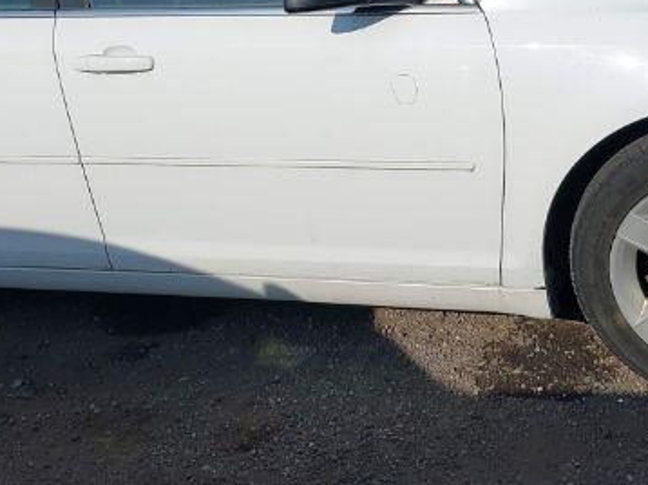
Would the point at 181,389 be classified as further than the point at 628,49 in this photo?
Yes

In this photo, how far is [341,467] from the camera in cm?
361

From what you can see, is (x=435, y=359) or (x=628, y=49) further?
(x=435, y=359)

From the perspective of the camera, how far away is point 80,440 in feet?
13.0

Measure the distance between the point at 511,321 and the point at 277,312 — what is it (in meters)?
0.79

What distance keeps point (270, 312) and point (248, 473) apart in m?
0.96

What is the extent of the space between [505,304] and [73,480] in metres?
1.28

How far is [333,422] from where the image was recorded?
3831 millimetres

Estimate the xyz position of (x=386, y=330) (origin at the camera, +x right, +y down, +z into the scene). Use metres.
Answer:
(0.20, 0.27, 4.31)

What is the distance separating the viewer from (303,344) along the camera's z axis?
4.29m

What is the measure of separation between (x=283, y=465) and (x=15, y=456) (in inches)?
32.3

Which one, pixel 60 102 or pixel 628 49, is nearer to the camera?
pixel 628 49

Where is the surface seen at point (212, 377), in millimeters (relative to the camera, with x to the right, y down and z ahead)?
(-342, 412, 4197)

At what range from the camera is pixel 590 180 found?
11.7 ft

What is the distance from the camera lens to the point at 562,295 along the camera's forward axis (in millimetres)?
3784

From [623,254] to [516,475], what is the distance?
63 cm

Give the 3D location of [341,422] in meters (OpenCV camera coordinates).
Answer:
(0.05, 0.50, 3.83)

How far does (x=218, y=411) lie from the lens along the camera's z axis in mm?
3997

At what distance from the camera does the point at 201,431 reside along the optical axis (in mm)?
3908

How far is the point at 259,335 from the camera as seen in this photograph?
4.40m

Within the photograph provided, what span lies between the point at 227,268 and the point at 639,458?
4.29ft
